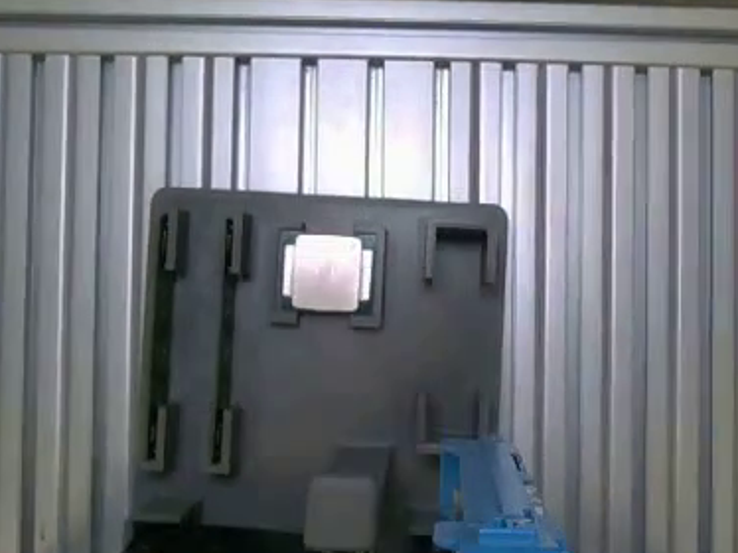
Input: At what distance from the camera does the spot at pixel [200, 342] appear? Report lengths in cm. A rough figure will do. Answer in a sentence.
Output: From where the picture was taken, the spot at pixel [200, 342] is about 45 centimetres away.
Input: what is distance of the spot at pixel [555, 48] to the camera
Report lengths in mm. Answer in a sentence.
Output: Relative to the camera, the spot at pixel [555, 48] sits at a depth of 462 millimetres.
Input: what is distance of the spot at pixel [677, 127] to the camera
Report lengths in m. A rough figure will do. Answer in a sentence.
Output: The spot at pixel [677, 127] has a depth from the camera of 0.46 metres.
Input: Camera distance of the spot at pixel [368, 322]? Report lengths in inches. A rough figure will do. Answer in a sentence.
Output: From where the picture was taken, the spot at pixel [368, 322] is about 17 inches away.
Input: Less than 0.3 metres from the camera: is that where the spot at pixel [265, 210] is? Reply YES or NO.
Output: NO.
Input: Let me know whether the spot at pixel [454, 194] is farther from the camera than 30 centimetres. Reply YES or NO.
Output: YES.
